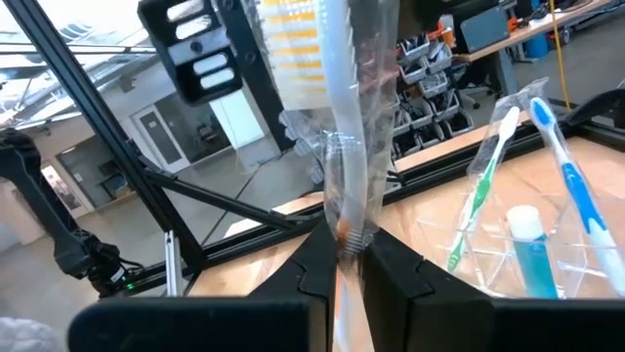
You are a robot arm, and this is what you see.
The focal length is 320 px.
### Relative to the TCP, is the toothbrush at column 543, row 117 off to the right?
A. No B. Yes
B

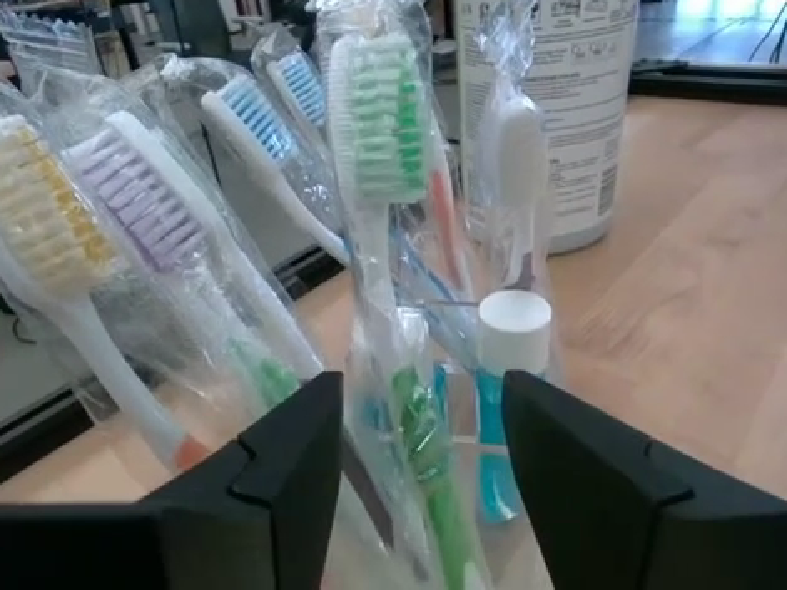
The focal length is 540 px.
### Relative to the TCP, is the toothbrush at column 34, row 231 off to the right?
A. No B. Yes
A

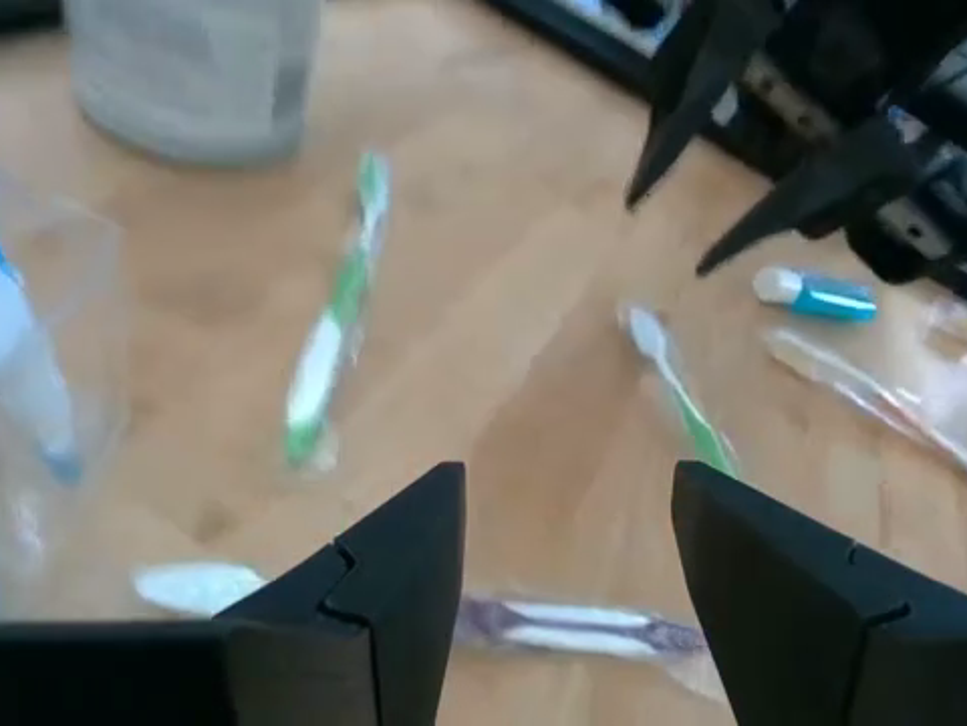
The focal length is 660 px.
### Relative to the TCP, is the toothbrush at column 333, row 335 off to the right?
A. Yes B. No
B

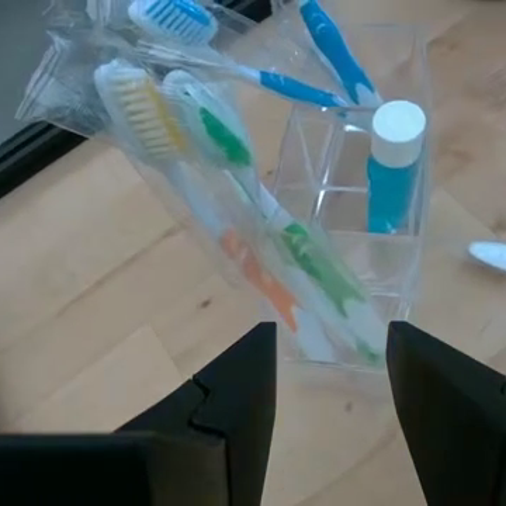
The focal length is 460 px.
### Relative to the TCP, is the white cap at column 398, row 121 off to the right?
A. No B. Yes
B

